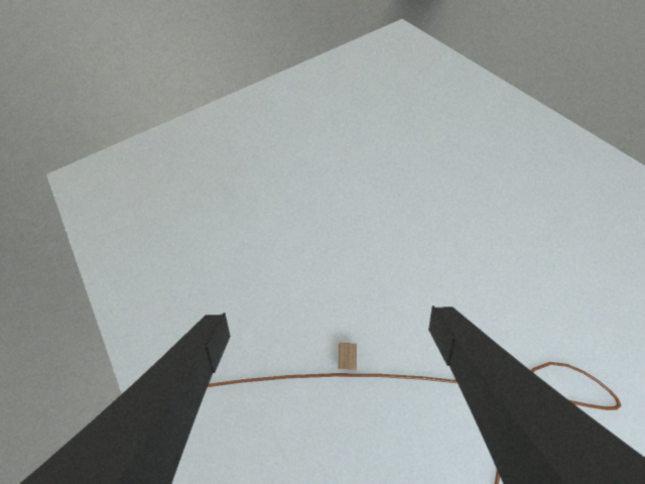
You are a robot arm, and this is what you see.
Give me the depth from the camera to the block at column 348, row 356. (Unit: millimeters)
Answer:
The depth is 285 millimeters.
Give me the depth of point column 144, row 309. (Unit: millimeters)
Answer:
The depth is 323 millimeters.
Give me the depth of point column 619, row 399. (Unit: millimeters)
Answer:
The depth is 274 millimeters.
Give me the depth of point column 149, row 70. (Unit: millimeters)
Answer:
The depth is 2020 millimeters.
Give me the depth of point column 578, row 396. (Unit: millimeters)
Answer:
The depth is 278 millimeters.
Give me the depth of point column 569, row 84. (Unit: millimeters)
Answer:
The depth is 1899 millimeters.
